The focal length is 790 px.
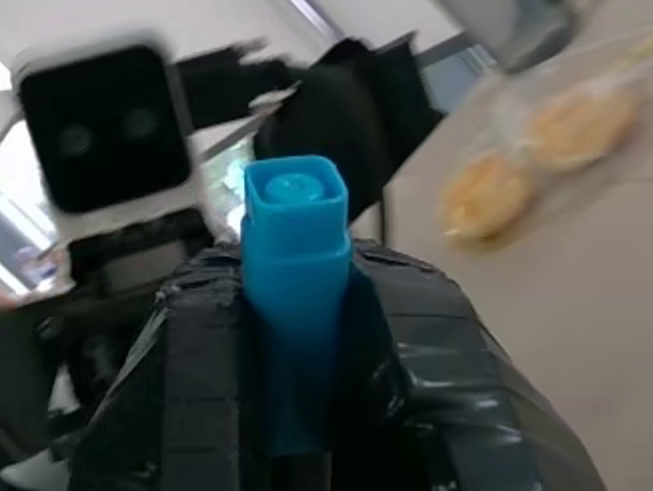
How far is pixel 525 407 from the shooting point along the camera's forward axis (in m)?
0.068

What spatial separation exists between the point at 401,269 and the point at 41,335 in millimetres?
129

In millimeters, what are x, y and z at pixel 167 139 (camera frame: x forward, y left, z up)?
(210, 43, 29)

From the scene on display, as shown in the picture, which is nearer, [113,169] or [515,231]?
[113,169]

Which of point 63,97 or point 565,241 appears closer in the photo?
point 63,97

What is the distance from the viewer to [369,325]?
77mm

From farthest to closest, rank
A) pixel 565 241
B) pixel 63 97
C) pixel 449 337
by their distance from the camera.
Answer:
pixel 565 241
pixel 63 97
pixel 449 337

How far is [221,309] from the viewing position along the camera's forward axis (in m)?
0.079

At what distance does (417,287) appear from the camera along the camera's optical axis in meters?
0.081

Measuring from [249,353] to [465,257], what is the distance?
46.1cm

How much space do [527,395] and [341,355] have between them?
0.020 m

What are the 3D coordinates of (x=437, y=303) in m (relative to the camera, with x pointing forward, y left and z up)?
(0.079, -0.010, -0.005)

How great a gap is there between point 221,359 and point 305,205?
0.017 meters

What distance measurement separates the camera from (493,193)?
1.623 ft

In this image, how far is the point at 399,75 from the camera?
3.027 ft

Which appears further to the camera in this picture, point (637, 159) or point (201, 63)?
point (637, 159)

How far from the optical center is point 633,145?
1.578ft

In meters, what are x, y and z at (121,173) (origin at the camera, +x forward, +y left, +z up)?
(0.210, 0.056, 0.020)

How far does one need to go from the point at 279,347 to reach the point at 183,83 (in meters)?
0.144

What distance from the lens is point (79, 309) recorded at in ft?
0.632

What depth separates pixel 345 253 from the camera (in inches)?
3.15

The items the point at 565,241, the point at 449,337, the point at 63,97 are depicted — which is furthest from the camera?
the point at 565,241
